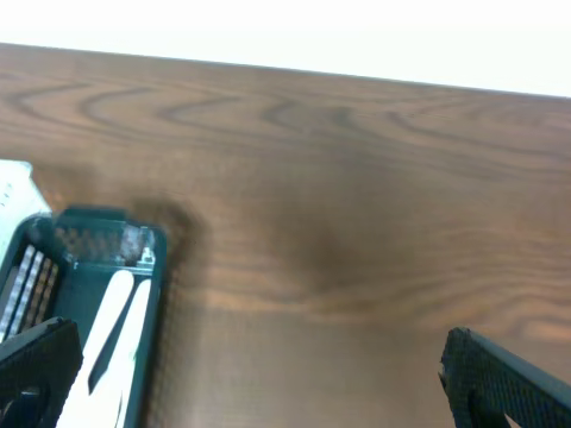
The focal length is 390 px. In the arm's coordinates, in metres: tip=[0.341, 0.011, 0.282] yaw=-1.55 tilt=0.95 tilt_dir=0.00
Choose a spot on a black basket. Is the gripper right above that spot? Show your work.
Black basket: pixel (69, 249)
Going straight down, the gripper lands at: (249, 411)
Error right in the picture ≈ -0.176 m
Error up in the picture ≈ 0.135 m
Picture right, in the arm's axes = (cos(yaw), sin(yaw)) = (cos(-1.55), sin(-1.55)) = (0.021, -1.000)
Picture up, in the arm's axes = (-sin(yaw), cos(yaw)) = (1.000, 0.021)
Move = error right × picture right + error up × picture up = -0.176 × (0.021, -1.000) + 0.135 × (1.000, 0.021) = (0.131, 0.179) m
Target = tip + move = (0.341, 0.011) + (0.131, 0.179) = (0.472, 0.190) m
Length of the move = √(0.131² + 0.179²) = 0.222 m
Lined up (within 0.02 m)? 0.222 ≥ 0.02, so no
